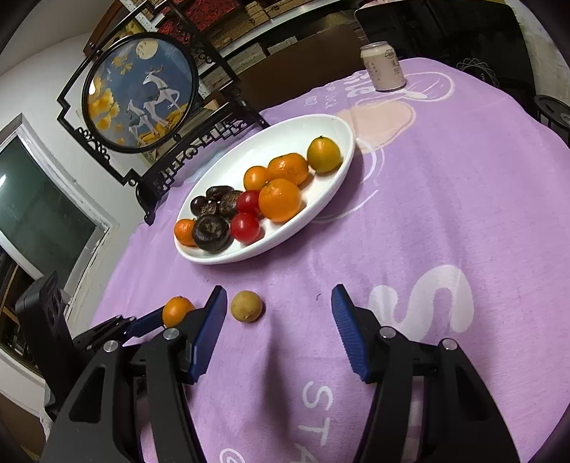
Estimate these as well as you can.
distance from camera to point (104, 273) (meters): 1.00
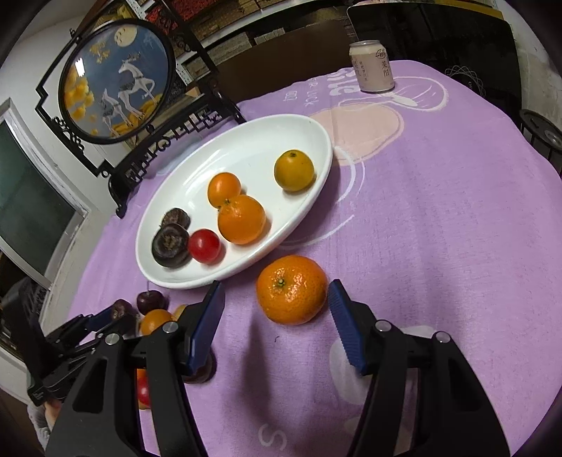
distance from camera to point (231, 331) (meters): 0.15
